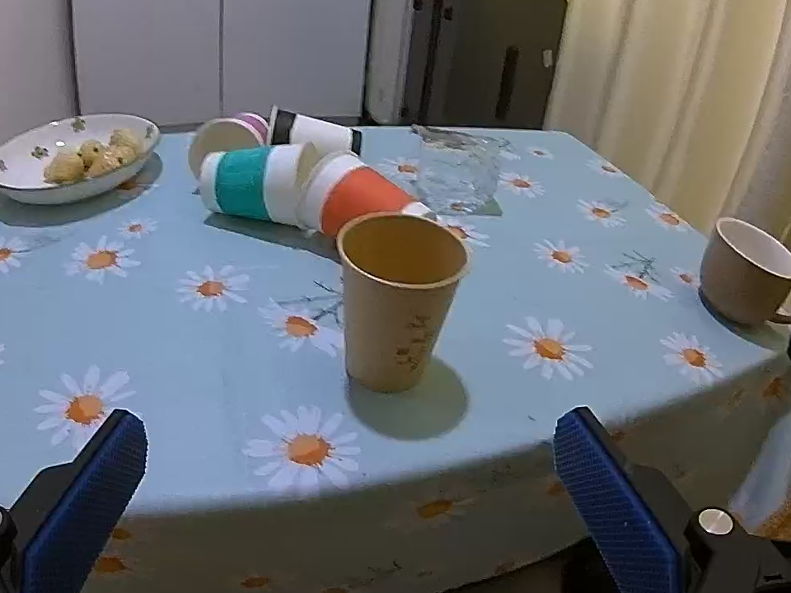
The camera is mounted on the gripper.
Along the viewing direction, how far away is the beige mug at pixel (751, 274)? Roughly is fine. Answer: 0.34 metres
Along the viewing direction, how far away is the brown cup at pixel (403, 267)? Roughly is fine. Answer: 0.30 metres
I'm curious how wide the brown cup at pixel (403, 267) is. Roughly is fine. Answer: 0.06 metres
If you measured the brown cup at pixel (403, 267) with a tape, what would you get along its longest side? Roughly is fine. Answer: 0.10 metres
